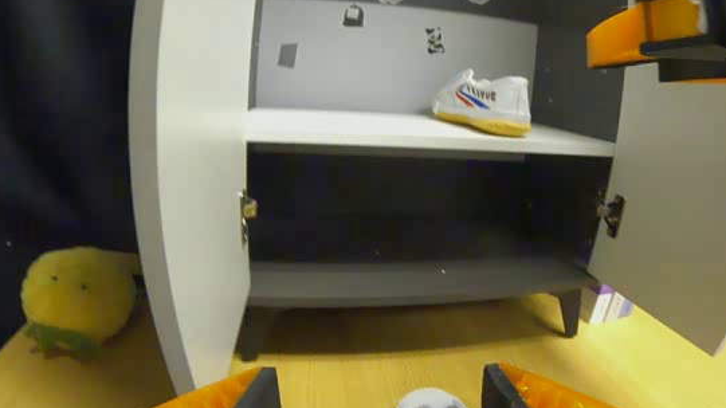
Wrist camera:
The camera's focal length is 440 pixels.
Q: How much distance separates the camera from the surface at column 650, row 265? No need to be exact.
A: 427mm
Q: Any idea how far the surface at column 336, row 275 is from the surface at column 651, row 337? No need to be exact.
A: 540mm
Q: how far is it the surface at column 171, row 137 to the surface at column 510, row 219
No need to be exact.
A: 675mm
Q: What's the range from the camera to the surface at column 171, row 137? No need to be exact.
A: 195mm
Q: Tell me the distance between the camera and the surface at column 336, row 275. No need to be exact.
A: 532mm
Q: How far does the camera sit from the surface at column 515, row 161? No need to be exact.
A: 760mm
